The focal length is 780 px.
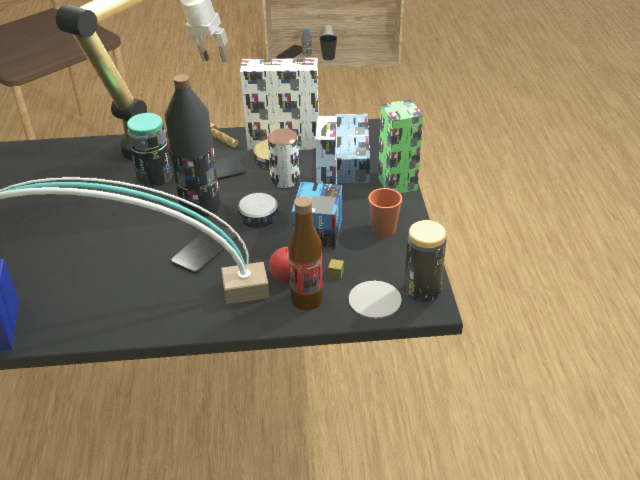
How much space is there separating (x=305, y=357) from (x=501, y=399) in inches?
21.14

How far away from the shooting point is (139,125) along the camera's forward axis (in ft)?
5.515

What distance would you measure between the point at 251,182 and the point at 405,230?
1.247 ft

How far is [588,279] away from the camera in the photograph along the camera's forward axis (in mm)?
2379

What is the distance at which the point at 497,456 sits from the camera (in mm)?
1899

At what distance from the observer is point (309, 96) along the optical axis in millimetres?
1775

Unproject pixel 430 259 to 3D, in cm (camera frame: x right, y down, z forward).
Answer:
(19.7, 3.5, 138.5)

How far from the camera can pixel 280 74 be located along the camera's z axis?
68.48 inches

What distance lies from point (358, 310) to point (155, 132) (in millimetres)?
610

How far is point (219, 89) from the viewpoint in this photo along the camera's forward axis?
3340 millimetres

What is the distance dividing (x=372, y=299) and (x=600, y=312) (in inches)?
42.78

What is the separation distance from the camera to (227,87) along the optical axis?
3.352m

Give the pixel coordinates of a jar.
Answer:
(149, 149)

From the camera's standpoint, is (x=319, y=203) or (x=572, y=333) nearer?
(x=319, y=203)

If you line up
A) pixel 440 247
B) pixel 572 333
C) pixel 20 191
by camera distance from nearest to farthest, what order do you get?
pixel 20 191
pixel 440 247
pixel 572 333

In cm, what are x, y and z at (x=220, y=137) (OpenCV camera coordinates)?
(-24.1, -24.8, 188.2)

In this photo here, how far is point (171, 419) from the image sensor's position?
2003mm

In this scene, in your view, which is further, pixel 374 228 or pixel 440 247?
pixel 374 228
